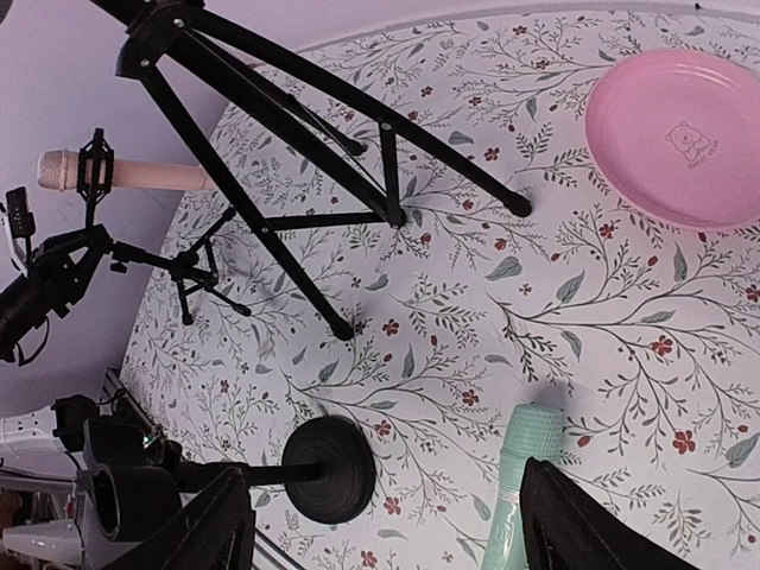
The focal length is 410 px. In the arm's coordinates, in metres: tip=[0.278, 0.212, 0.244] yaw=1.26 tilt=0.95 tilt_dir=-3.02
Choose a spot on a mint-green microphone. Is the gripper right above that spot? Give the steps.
Mint-green microphone: at (534, 430)
Going straight down, the gripper lands at: (533, 449)
Offset right in the image ≈ 0.002 m
Offset up in the image ≈ 0.013 m
Image right, in the arm's axes = (cos(yaw), sin(yaw)) = (cos(1.26), sin(1.26)) = (0.306, 0.952)
Image up, in the arm's axes = (-sin(yaw), cos(yaw)) = (-0.952, 0.306)
Move = offset right × image right + offset up × image up = 0.002 × (0.306, 0.952) + 0.013 × (-0.952, 0.306) = (-0.012, 0.006) m
Target = tip + move = (0.278, 0.212) + (-0.012, 0.006) = (0.266, 0.218) m
Distance to move = √((-0.012)² + 0.006²) = 0.013 m
Lined up (within 0.02 m)? 0.013 < 0.02, so yes
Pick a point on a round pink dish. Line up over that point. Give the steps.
Round pink dish: at (673, 113)
Going straight down, the gripper lands at: (533, 449)
Offset right in the image ≈ 0.183 m
Offset up in the image ≈ 0.260 m
Image right, in the arm's axes = (cos(yaw), sin(yaw)) = (cos(1.26), sin(1.26)) = (0.306, 0.952)
Image up, in the arm's axes = (-sin(yaw), cos(yaw)) = (-0.952, 0.306)
Move = offset right × image right + offset up × image up = 0.183 × (0.306, 0.952) + 0.260 × (-0.952, 0.306) = (-0.192, 0.254) m
Target = tip + move = (0.278, 0.212) + (-0.192, 0.254) = (0.086, 0.466) m
Distance to move = √((-0.192)² + 0.254²) = 0.318 m
Lined up already (within 0.02 m)? 0.318 ≥ 0.02, so no
